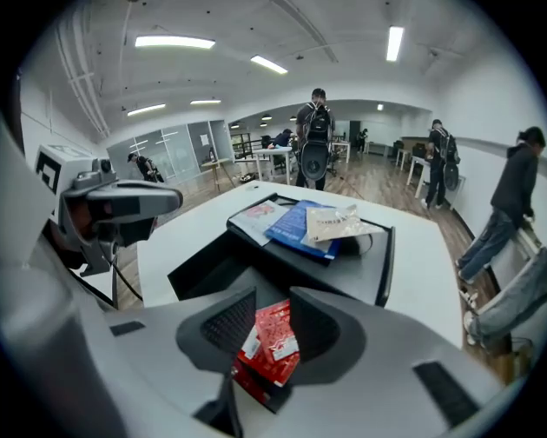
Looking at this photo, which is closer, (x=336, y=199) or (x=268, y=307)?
(x=268, y=307)

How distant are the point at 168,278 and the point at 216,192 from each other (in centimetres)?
307.0

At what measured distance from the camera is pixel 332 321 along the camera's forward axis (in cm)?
5.5

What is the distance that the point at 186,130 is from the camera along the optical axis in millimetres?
4006

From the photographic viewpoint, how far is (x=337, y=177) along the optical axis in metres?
2.872

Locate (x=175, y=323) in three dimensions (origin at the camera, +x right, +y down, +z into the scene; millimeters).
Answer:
(-42, 44, 39)

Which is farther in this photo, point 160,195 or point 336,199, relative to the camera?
point 336,199

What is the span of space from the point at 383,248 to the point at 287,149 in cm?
252.4

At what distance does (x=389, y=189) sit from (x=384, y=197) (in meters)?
0.594

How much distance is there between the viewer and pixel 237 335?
69 millimetres

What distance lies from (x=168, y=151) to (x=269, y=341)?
5989mm

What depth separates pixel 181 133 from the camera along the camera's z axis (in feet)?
12.897

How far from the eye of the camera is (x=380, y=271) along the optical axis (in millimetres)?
117

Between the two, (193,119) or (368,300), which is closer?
(368,300)

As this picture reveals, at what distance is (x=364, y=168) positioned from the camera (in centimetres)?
345.3

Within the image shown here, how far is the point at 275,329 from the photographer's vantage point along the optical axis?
0.135 m

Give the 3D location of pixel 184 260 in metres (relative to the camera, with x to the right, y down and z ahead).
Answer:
(-0.208, 0.095, 0.265)
